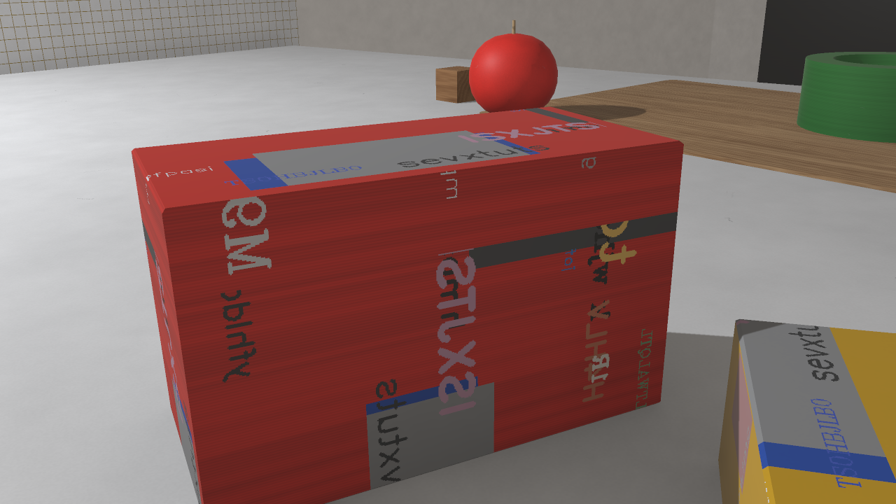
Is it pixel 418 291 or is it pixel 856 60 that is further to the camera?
pixel 856 60

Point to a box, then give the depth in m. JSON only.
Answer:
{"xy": [404, 293], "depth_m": 0.171}

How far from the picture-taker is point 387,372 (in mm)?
175

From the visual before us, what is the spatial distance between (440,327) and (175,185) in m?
0.07

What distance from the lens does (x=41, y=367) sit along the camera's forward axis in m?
0.24

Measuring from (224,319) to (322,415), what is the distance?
33mm

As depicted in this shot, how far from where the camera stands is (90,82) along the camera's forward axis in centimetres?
88.0

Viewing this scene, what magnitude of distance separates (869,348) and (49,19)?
1.06m

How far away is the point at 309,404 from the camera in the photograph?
16.9cm

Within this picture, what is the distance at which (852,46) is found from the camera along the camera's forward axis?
202.8cm

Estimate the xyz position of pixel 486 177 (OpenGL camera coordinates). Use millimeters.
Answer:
(9, 16, -171)

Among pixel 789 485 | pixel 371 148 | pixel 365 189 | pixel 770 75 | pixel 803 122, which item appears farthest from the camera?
pixel 770 75

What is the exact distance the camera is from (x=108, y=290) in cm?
30.2

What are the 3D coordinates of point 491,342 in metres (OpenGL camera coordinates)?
(0.010, -0.022, -0.186)

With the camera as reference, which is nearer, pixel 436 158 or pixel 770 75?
pixel 436 158

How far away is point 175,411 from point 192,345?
0.192 ft

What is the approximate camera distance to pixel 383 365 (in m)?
0.17

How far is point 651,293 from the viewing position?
20.4 cm
